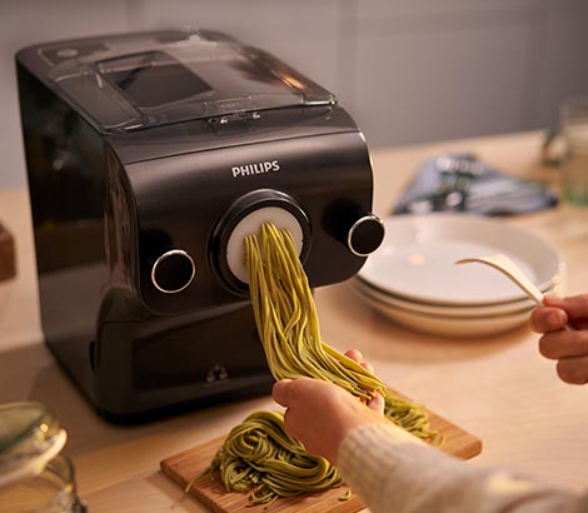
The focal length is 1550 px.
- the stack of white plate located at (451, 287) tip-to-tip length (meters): 0.21
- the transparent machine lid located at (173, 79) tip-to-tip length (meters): 0.25
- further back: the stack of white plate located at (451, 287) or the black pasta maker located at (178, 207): stack of white plate
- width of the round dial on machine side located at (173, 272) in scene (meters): 0.04
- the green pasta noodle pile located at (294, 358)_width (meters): 0.12
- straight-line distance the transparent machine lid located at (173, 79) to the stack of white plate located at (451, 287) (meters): 0.38
